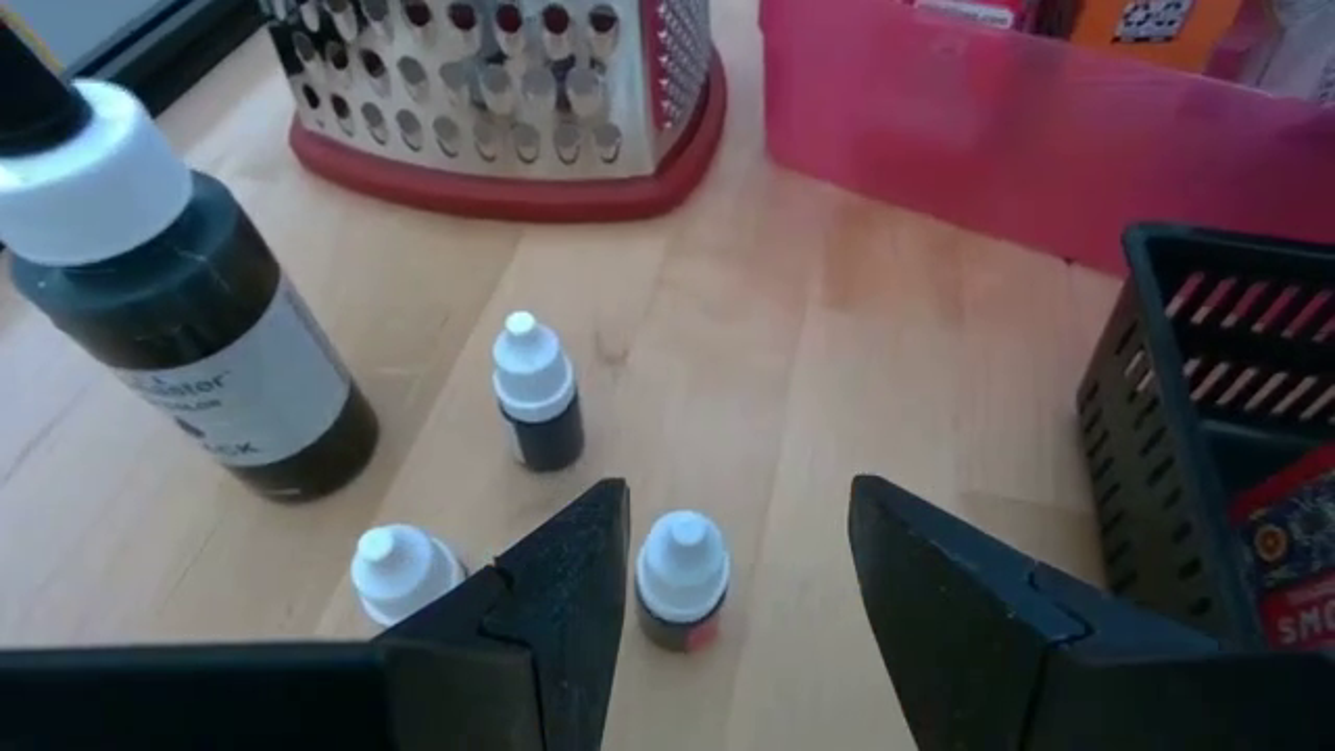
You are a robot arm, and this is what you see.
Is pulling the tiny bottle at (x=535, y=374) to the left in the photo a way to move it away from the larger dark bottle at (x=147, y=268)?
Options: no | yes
no
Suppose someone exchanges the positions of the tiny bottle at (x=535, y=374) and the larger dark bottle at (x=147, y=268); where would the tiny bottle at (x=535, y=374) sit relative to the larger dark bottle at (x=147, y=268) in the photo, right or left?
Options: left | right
left
